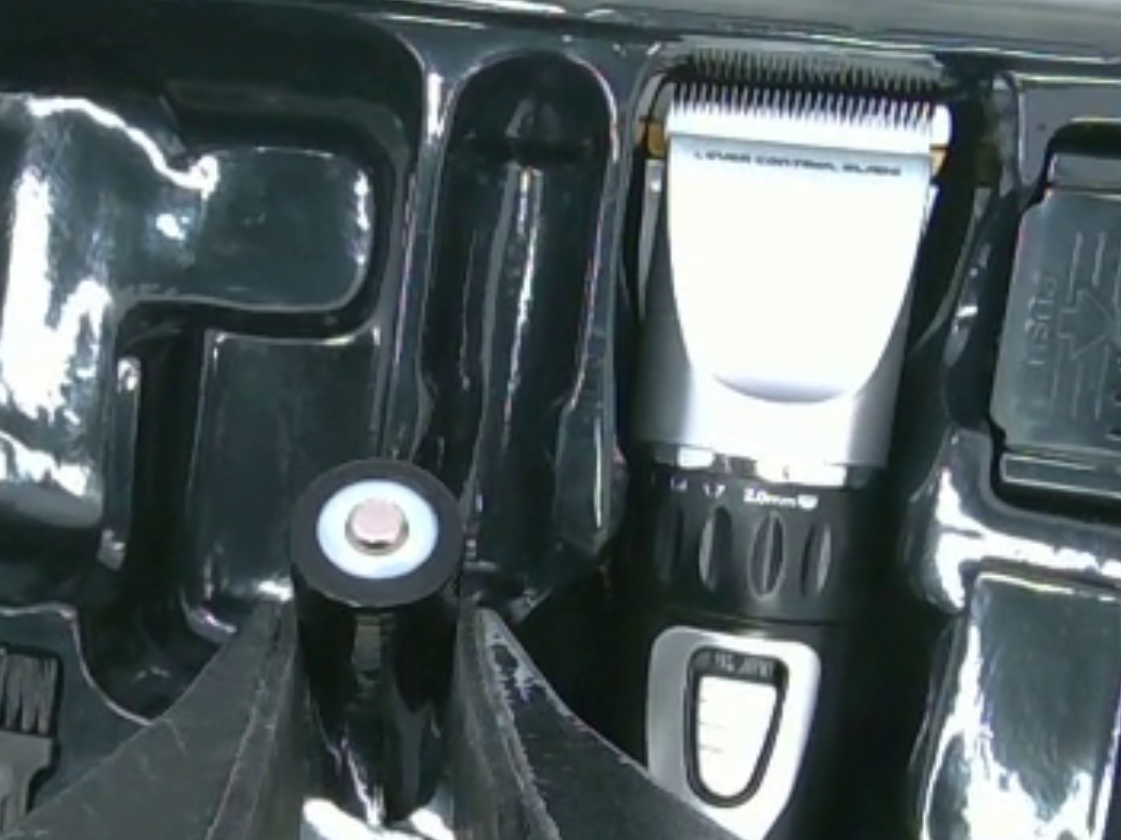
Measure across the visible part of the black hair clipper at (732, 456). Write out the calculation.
Actual size ≈ 3.5 cm
Opposite edges: (634, 441), (874, 478)
Size in pixels = √((874 - 634)² + (478 - 441)²) = 243 px
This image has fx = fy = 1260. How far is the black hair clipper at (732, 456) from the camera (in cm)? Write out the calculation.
Depth = focal length · actual size / size in pixels = 1260 · 3.5 / 243 = 18.1 cm
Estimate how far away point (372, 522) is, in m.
0.129
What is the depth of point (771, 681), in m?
0.181
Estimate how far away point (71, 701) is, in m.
0.198
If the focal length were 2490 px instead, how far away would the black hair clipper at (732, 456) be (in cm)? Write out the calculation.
Depth = focal length · actual size / size in pixels = 2490 · 3.5 / 243 = 35.9 cm
